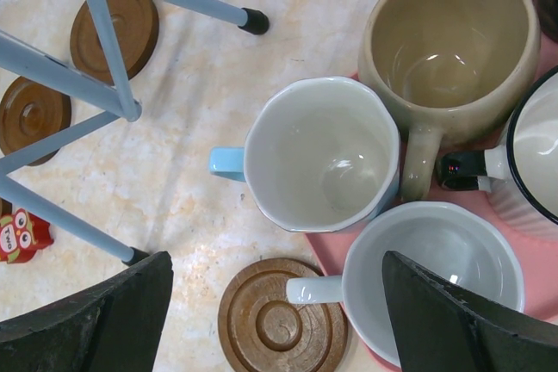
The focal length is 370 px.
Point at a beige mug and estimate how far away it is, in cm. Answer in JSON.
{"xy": [447, 62], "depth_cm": 26.6}
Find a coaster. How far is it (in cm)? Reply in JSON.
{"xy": [282, 339], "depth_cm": 30.2}
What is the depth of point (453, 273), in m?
0.266
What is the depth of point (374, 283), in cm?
21.9
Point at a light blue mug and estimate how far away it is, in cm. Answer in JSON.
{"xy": [315, 161], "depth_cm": 27.2}
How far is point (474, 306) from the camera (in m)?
0.091
